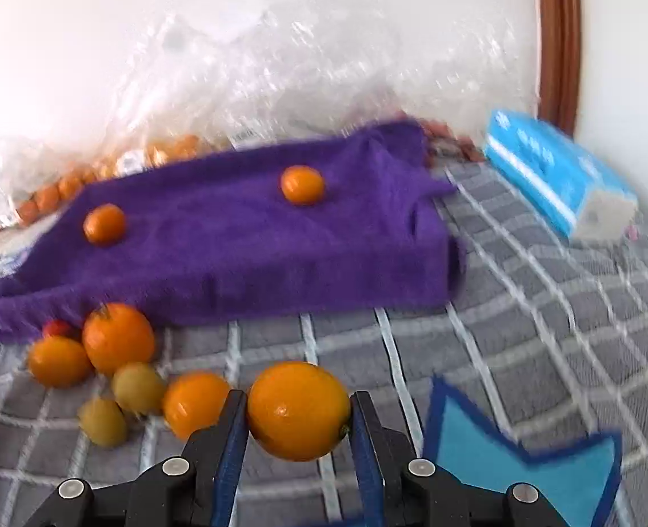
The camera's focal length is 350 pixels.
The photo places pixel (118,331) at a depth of 16.1 centimeters.
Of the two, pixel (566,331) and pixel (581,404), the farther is pixel (566,331).
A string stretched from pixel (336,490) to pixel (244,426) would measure 5.8 centimeters.
